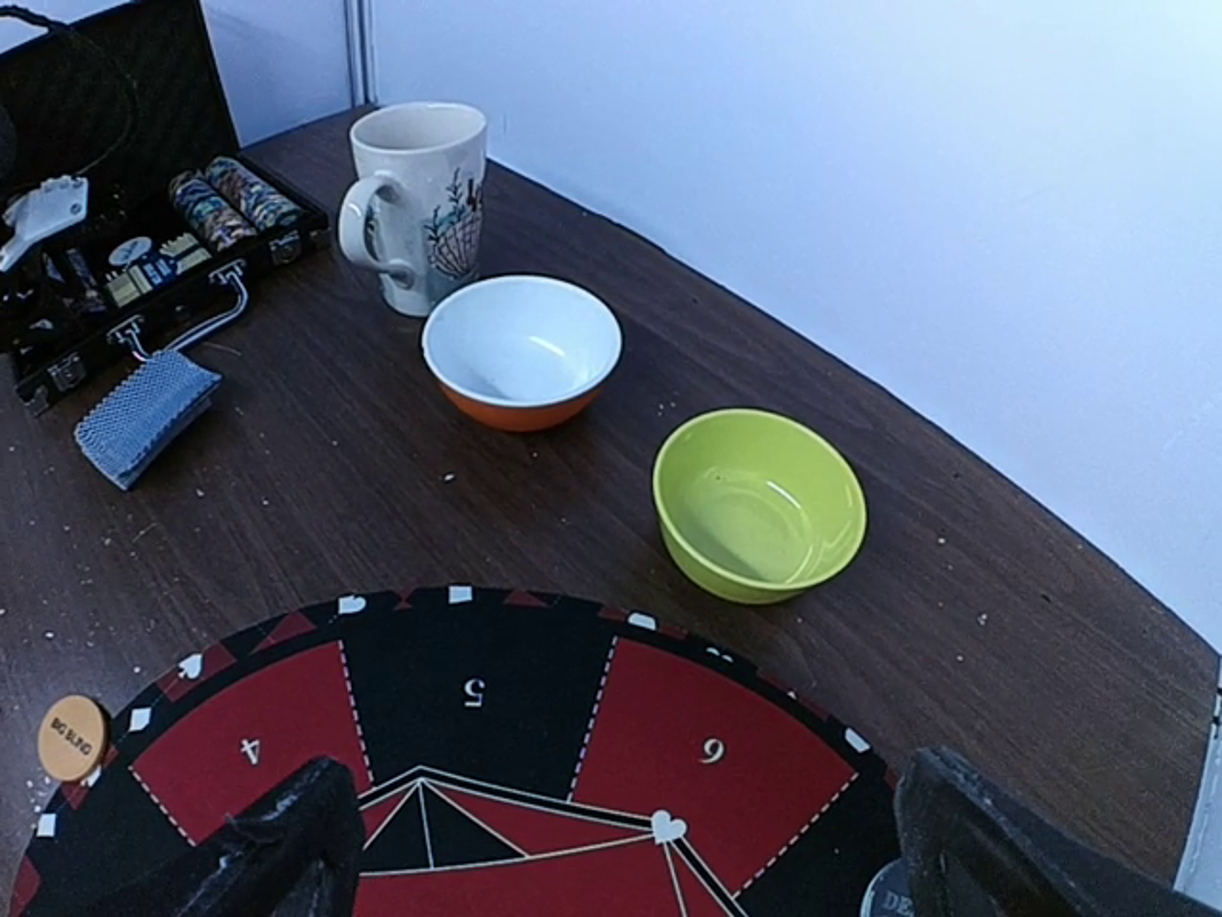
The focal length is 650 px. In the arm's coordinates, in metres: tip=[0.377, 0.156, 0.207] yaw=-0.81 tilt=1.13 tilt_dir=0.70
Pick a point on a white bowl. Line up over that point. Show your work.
White bowl: pixel (524, 348)
Spot straight below the gripper: (573, 878)
Gap right in the image ≈ -0.042 m
Gap up in the image ≈ 0.305 m
Image right, in the arm's axes = (cos(yaw), sin(yaw)) = (cos(-0.81), sin(-0.81)) = (0.689, -0.724)
Image up, in the arm's axes = (-sin(yaw), cos(yaw)) = (0.724, 0.689)
Move = gap right × image right + gap up × image up = -0.042 × (0.689, -0.724) + 0.305 × (0.724, 0.689) = (0.192, 0.241) m
New position = tip + move = (0.377, 0.156) + (0.192, 0.241) = (0.569, 0.397) m
Distance to move = √(0.192² + 0.241²) = 0.308 m
Lined up before the move (within 0.02 m)? 0.308 ≥ 0.02, so no
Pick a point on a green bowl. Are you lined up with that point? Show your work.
Green bowl: pixel (760, 505)
Spot straight below the gripper: (573, 878)
Gap right in the image ≈ 0.102 m
Gap up in the image ≈ 0.198 m
Image right, in the arm's axes = (cos(yaw), sin(yaw)) = (cos(-0.81), sin(-0.81)) = (0.689, -0.724)
Image up, in the arm's axes = (-sin(yaw), cos(yaw)) = (0.724, 0.689)
Move = gap right × image right + gap up × image up = 0.102 × (0.689, -0.724) + 0.198 × (0.724, 0.689) = (0.214, 0.063) m
New position = tip + move = (0.377, 0.156) + (0.214, 0.063) = (0.591, 0.219) m
Distance to move = √(0.214² + 0.063²) = 0.223 m
Lined up (within 0.02 m)? 0.223 ≥ 0.02, so no
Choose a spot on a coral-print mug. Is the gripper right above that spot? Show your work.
Coral-print mug: pixel (413, 211)
Spot straight below the gripper: (573, 878)
Gap right in the image ≈ -0.120 m
Gap up in the image ≈ 0.352 m
Image right, in the arm's axes = (cos(yaw), sin(yaw)) = (cos(-0.81), sin(-0.81)) = (0.689, -0.724)
Image up, in the arm's axes = (-sin(yaw), cos(yaw)) = (0.724, 0.689)
Move = gap right × image right + gap up × image up = -0.120 × (0.689, -0.724) + 0.352 × (0.724, 0.689) = (0.172, 0.329) m
New position = tip + move = (0.377, 0.156) + (0.172, 0.329) = (0.549, 0.485) m
Distance to move = √(0.172² + 0.329²) = 0.371 m
Lined up (within 0.02 m)? 0.371 ≥ 0.02, so no
